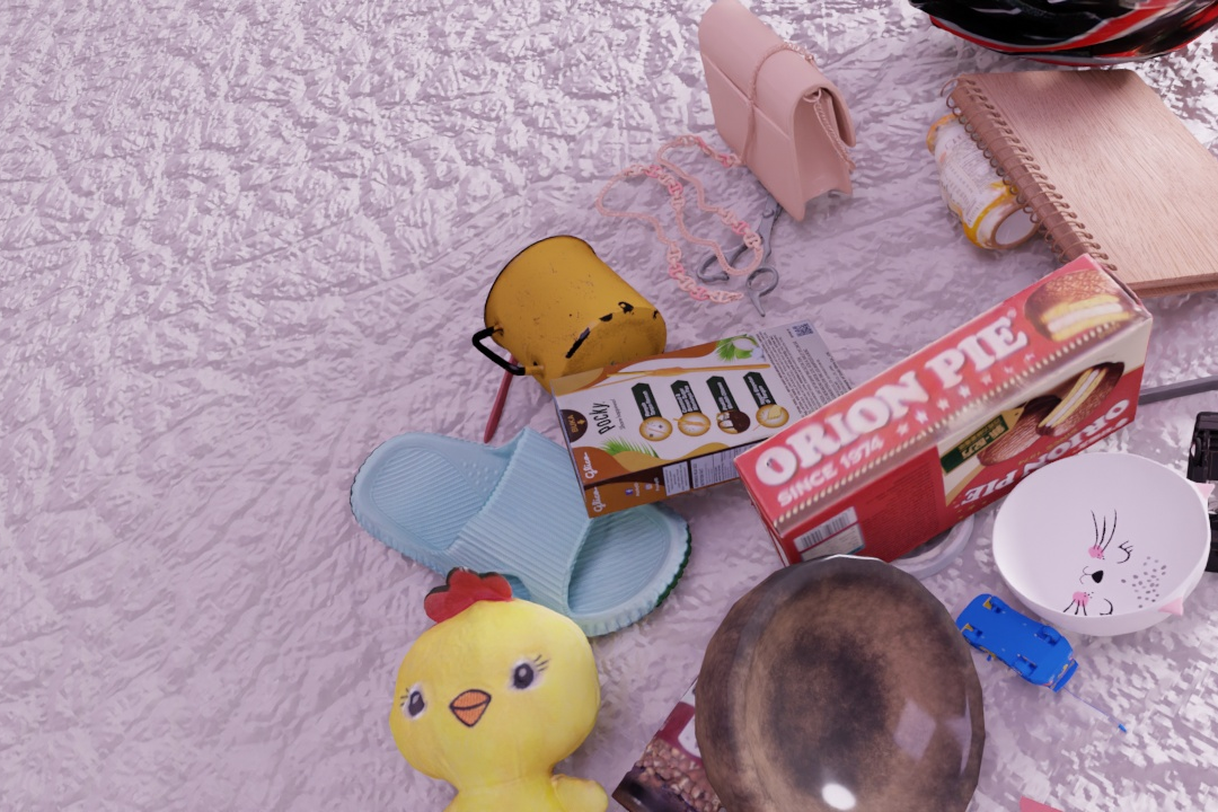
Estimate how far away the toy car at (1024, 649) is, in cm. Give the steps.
Opposite edges: (965, 607), (1073, 675)
Physical span ≈ 7.4 cm
Span in the image = √((1073 - 965)² + (675 - 607)²) = 128 px
Focal length ≈ 1030 px
Depth = focal length × physical span / span in the image = 1030 × 7.4 / 128 = 59.5 cm
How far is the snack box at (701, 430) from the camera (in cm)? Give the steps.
Opposite edges: (567, 451), (848, 380)
Physical span ≈ 19.1 cm
Span in the image = √((848 - 567)² + (451 - 380)²) = 290 px
Depth = focal length × physical span / span in the image = 1030 × 19.1 / 290 = 67.8 cm
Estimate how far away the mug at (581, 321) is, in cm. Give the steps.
Opposite edges: (524, 247), (642, 359)
Physical span ≈ 11.6 cm
Span in the image = √((642 - 524)² + (359 - 247)²) = 163 px
Depth = focal length × physical span / span in the image = 1030 × 11.6 / 163 = 73.3 cm
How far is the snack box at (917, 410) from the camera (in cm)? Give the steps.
Opposite edges: (769, 537), (1149, 313)
Physical span ≈ 25.8 cm
Span in the image = √((1149 - 769)² + (537 - 313)²) = 441 px
Depth = focal length × physical span / span in the image = 1030 × 25.8 / 441 = 60.3 cm
